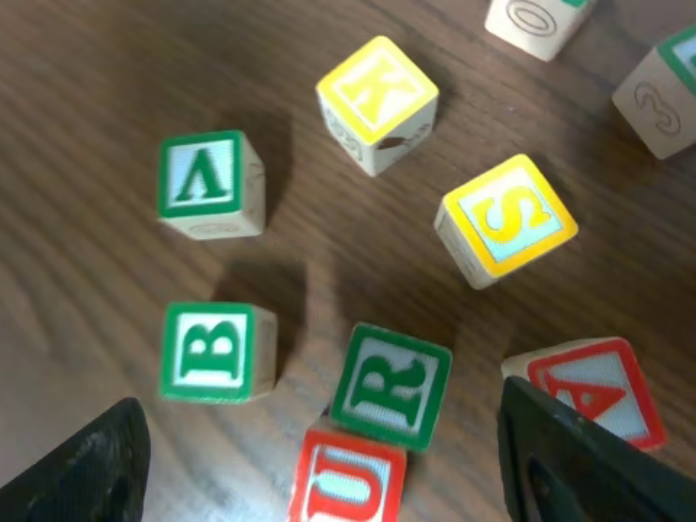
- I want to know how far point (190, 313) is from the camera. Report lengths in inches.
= 5.8
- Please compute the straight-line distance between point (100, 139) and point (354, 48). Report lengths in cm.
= 11.6
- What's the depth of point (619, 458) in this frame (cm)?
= 6.6
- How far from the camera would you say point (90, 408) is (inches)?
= 6.8
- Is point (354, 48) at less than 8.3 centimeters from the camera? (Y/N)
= N
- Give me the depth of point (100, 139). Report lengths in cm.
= 19.7
